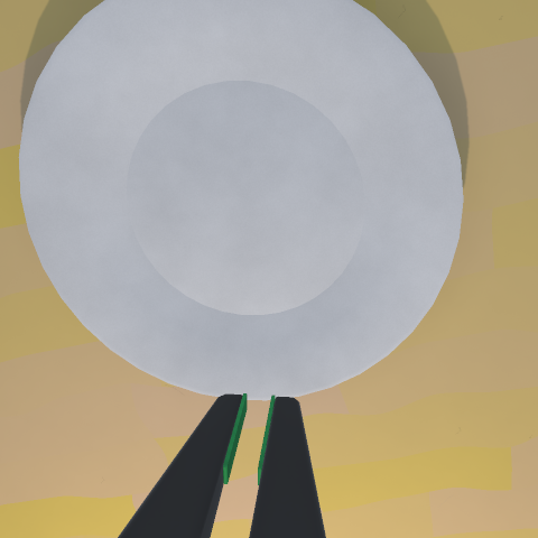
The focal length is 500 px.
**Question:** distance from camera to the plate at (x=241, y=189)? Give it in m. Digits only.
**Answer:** 0.30

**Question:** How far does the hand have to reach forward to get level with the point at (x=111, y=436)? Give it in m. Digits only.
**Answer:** 0.21

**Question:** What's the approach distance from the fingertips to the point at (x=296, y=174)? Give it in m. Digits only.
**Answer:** 0.20

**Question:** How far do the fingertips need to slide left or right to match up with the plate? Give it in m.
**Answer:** left by 0.04

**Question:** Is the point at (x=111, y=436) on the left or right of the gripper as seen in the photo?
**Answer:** left

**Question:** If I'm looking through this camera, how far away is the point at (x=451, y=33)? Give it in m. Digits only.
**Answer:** 0.26

